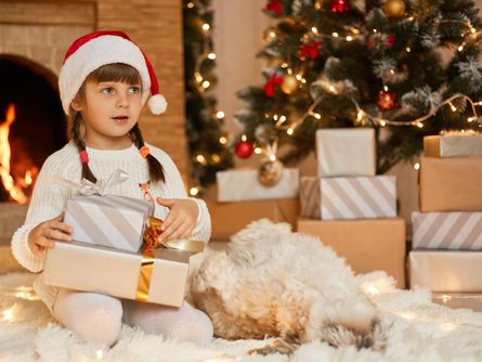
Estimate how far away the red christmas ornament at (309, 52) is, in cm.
230.4
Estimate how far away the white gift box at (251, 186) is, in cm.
245.3
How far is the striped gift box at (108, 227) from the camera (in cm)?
122.9
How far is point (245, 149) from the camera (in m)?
2.504
